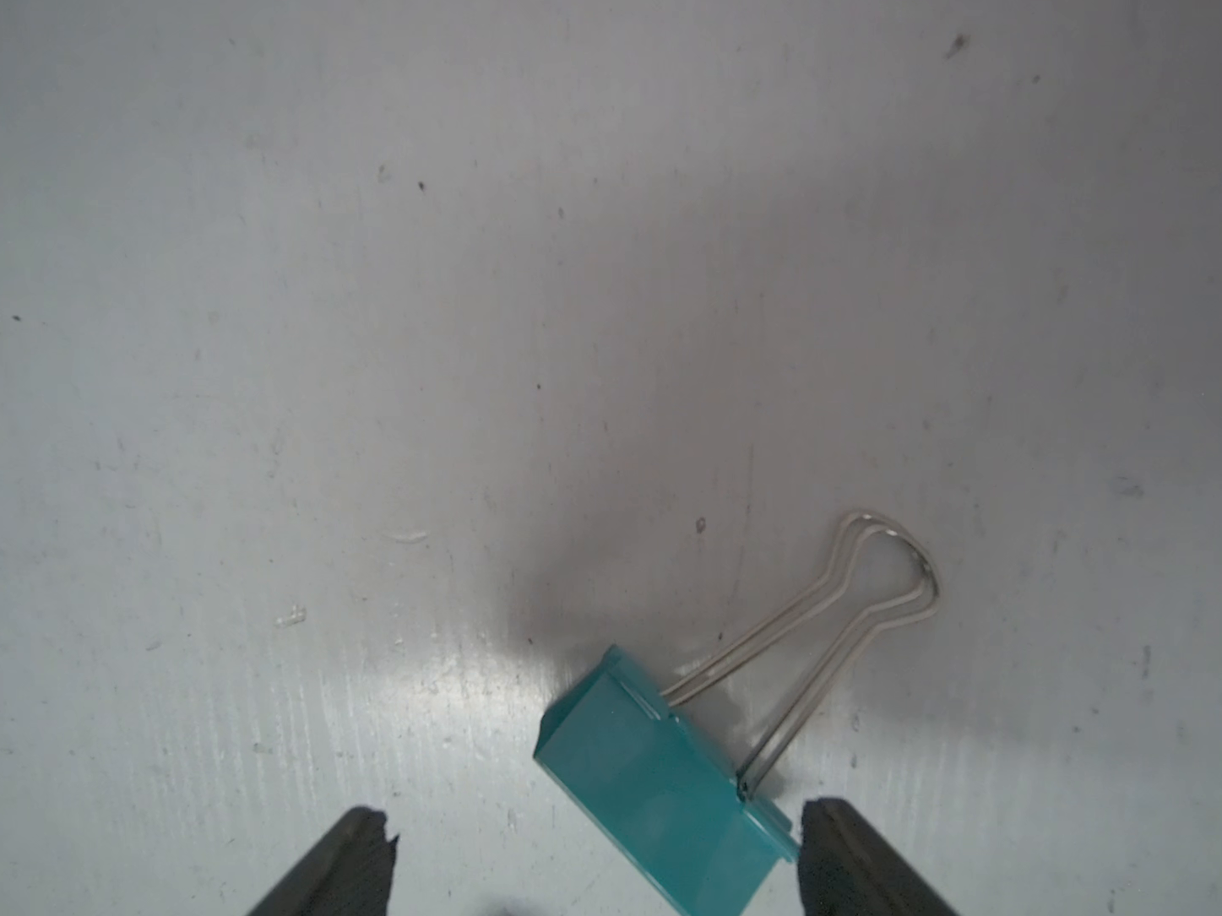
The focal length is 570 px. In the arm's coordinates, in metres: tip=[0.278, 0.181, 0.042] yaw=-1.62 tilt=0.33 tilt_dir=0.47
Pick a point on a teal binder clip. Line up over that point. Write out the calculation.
Teal binder clip: pixel (632, 760)
Where the gripper would land: (575, 762)
Gap right in the image ≈ 0.010 m
Gap up in the image ≈ -0.002 m
Image right, in the arm's axes = (cos(yaw), sin(yaw)) = (cos(-1.62), sin(-1.62)) = (-0.049, -0.999)
Image up, in the arm's axes = (-sin(yaw), cos(yaw)) = (0.999, -0.049)
Move = gap right × image right + gap up × image up = 0.010 × (-0.049, -0.999) + (-0.002) × (0.999, -0.049) = (-0.002, -0.010) m
New position = tip + move = (0.278, 0.181) + (-0.002, -0.010) = (0.276, 0.171) m
Length of the move = √((-0.002)² + (-0.010)²) = 0.010 m
Lined up before the move (within 0.02 m)? 0.010 < 0.02, so yes
